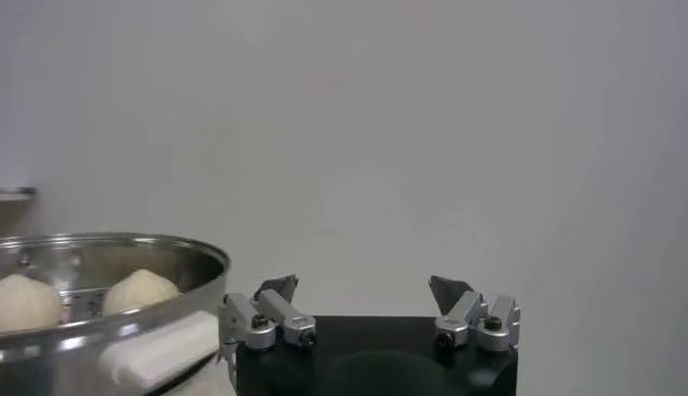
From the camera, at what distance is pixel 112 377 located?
0.719 ft

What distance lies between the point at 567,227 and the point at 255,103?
1.710 feet

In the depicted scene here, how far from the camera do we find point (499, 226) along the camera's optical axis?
490 mm

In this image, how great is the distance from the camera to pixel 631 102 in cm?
43.1

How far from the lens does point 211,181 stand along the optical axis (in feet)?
2.152

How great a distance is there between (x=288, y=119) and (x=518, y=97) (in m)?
0.353

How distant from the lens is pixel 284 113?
59.8cm

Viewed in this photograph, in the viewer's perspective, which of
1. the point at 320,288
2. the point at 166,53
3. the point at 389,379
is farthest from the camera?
the point at 166,53

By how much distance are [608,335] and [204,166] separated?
2.258ft

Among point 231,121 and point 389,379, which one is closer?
point 389,379

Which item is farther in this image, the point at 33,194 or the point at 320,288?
the point at 33,194

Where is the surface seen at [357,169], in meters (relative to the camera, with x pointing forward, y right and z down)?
(0.556, 0.015, -0.047)

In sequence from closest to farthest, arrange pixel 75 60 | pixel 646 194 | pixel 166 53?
pixel 646 194, pixel 166 53, pixel 75 60

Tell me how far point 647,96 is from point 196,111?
0.696 metres

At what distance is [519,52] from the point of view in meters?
0.468

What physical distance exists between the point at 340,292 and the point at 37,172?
79.8 cm

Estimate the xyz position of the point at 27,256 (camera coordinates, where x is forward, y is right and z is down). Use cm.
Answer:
(41.1, -37.8, 6.7)

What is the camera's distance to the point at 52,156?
80.9 centimetres

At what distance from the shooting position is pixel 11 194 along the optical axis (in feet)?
2.668

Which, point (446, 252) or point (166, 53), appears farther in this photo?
point (166, 53)

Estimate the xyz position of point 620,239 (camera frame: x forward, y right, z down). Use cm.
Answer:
(44.5, 34.8, 5.1)

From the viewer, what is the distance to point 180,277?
433mm

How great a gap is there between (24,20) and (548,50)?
1114mm
